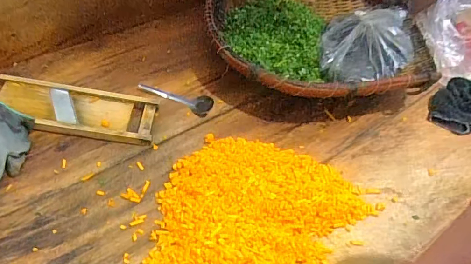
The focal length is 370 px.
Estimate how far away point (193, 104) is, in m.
0.74
